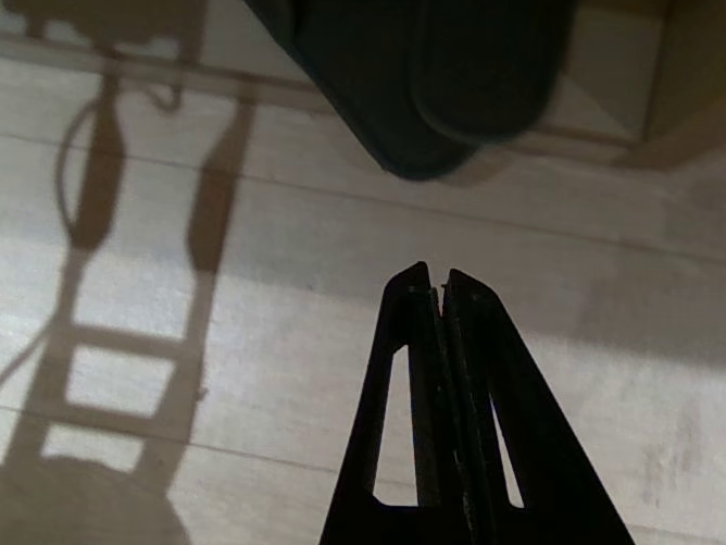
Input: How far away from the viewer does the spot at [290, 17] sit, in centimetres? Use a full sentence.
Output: The camera is separated from the spot at [290, 17] by 40 centimetres.
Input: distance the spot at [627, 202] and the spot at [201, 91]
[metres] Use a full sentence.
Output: As the crow flies, the spot at [627, 202] to the spot at [201, 91] is 0.31 metres.
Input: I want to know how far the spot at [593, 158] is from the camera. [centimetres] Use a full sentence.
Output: In this image, the depth of the spot at [593, 158] is roughly 47 centimetres.
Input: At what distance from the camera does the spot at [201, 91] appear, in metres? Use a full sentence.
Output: The range from the camera to the spot at [201, 91] is 0.51 metres.
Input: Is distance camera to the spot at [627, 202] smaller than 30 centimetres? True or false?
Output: False.
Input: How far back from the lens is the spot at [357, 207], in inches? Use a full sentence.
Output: Looking through the camera, the spot at [357, 207] is about 20 inches away.
